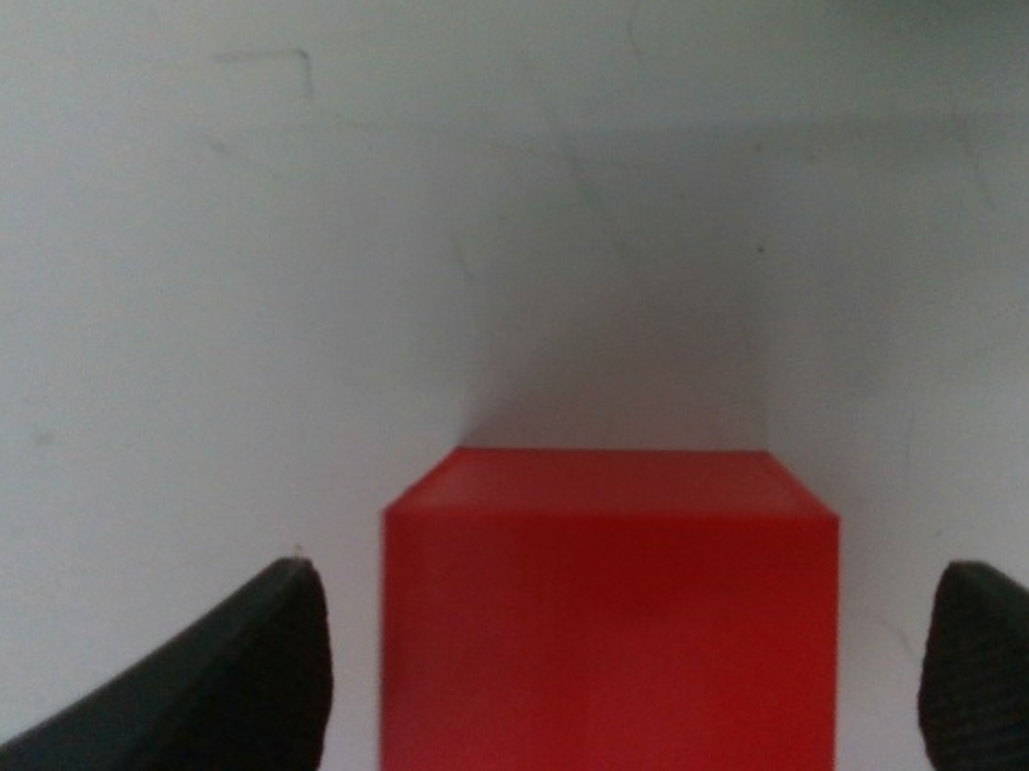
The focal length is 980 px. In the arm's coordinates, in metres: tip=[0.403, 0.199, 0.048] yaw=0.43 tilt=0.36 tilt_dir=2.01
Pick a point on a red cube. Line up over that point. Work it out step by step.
Red cube: pixel (609, 631)
Going straight down, the gripper lands at: (616, 650)
Error right in the image ~ -0.001 m
Error up in the image ~ 0.005 m
Image right, in the arm's axes = (cos(yaw), sin(yaw)) = (cos(0.43), sin(0.43)) = (0.909, 0.417)
Image up, in the arm's axes = (-sin(yaw), cos(yaw)) = (-0.417, 0.909)
Move = error right * image right + error up * image up = -0.001 * (0.909, 0.417) + 0.005 * (-0.417, 0.909) = (-0.003, 0.004) m
Target = tip + move = (0.403, 0.199) + (-0.003, 0.004) = (0.400, 0.203) m
Length of the move = sqrt((-0.003)**2 + 0.004**2) = 0.005 m
Lined up before moving (within 0.02 m)? 0.005 < 0.02, so yes
